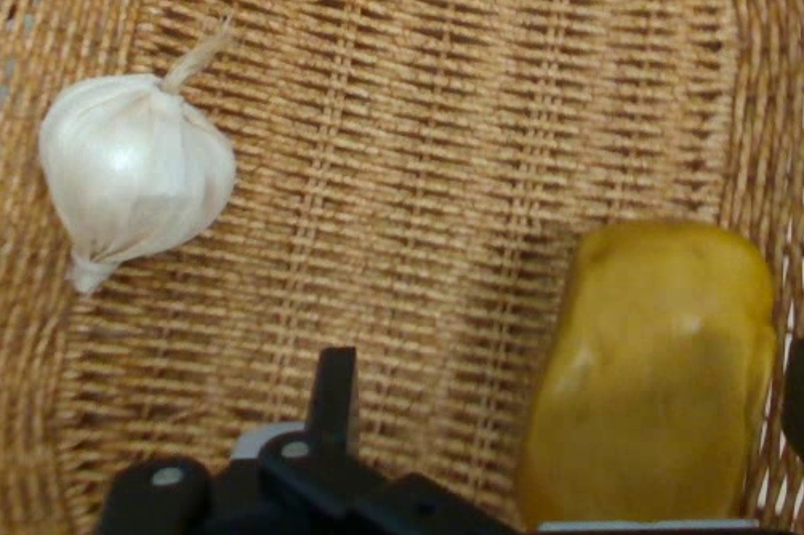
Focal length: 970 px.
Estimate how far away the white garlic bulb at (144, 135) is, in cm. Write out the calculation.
True size ≈ 4.4 cm
Edge pixels: (118, 75), (189, 240)
Size in pixels = √((189 - 118)² + (240 - 75)²) = 180 px
Depth = focal length × true size / size in pixels = 970 × 4.4 / 180 = 23.7 cm
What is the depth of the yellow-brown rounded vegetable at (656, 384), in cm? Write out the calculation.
True size ≈ 4.8 cm
Edge pixels: (548, 360), (764, 409)
Size in pixels = √((764 - 548)² + (409 - 360)²) = 221 px
Depth = focal length × true size / size in pixels = 970 × 4.8 / 221 = 21.1 cm
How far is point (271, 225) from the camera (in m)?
0.275
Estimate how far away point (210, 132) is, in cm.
25.0
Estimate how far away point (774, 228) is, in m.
0.262
